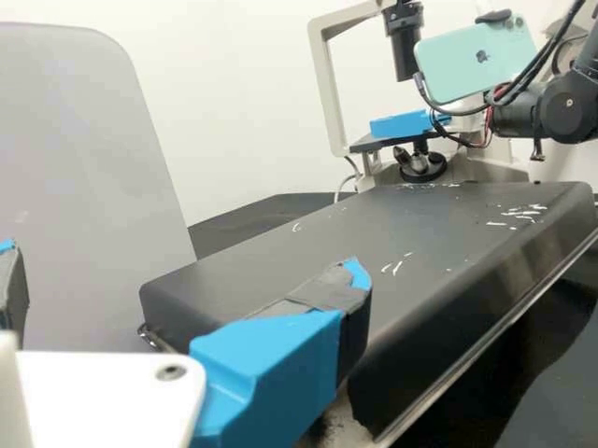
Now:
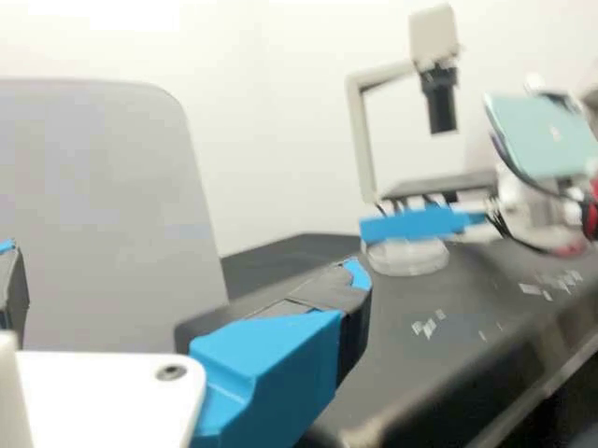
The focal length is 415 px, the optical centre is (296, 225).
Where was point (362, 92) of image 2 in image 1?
[325, 37]
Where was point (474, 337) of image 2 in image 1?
[441, 270]
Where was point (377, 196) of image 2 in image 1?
[346, 148]
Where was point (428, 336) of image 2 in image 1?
[394, 272]
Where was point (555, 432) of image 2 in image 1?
[522, 357]
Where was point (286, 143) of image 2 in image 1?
[251, 100]
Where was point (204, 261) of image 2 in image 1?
[168, 220]
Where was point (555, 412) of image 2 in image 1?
[522, 338]
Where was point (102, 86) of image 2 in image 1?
[35, 31]
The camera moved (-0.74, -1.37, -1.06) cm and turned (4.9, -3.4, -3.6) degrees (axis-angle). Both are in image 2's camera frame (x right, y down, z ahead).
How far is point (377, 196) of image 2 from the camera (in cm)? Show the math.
Match in image 1: (346, 148)
Lens distortion: small
Corrected for the turn = (346, 148) rotated by (-4.9, 3.4, 3.6) degrees = (374, 188)
Disparity in y = 188 - 196 = -8 px, too small to triangulate
Estimated depth ≈ 69.4 cm
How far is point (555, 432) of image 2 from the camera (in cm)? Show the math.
Match in image 1: (522, 357)
Lens distortion: small
Corrected for the turn = (522, 357) rotated by (-4.9, 3.4, 3.6) degrees = (553, 419)
Disparity in y = 419 - 432 = -13 px
Pixels from centre = 419 - 225 = 194 px
Depth = (focal length * move down - pixels from centre * move ahead) / disparity = (415 * (-1.37) - 194 * (-1.06)) / (-13) = (-568.55 - (-205.64)) / (-13) = -362.91 / (-13) = 27.9 cm
